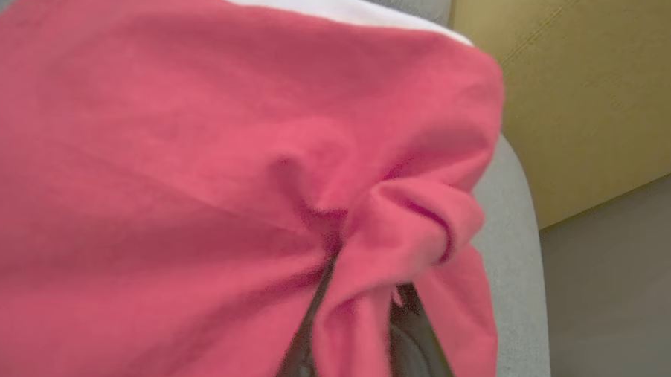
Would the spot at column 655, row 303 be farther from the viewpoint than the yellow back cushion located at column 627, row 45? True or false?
True.
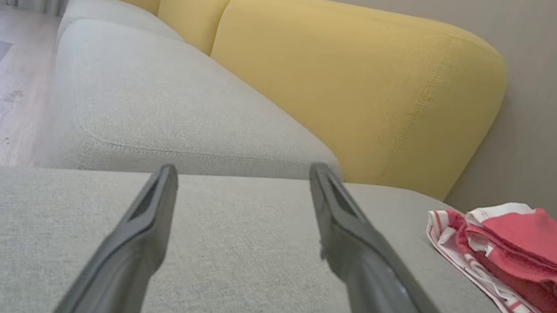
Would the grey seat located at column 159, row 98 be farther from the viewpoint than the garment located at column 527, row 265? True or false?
True.
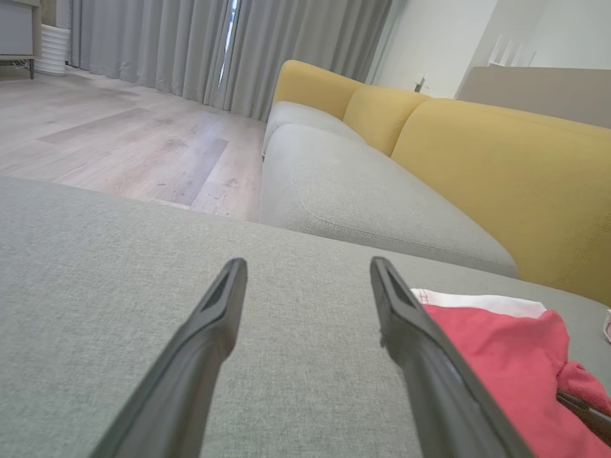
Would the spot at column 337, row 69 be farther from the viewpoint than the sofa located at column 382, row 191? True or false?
True.
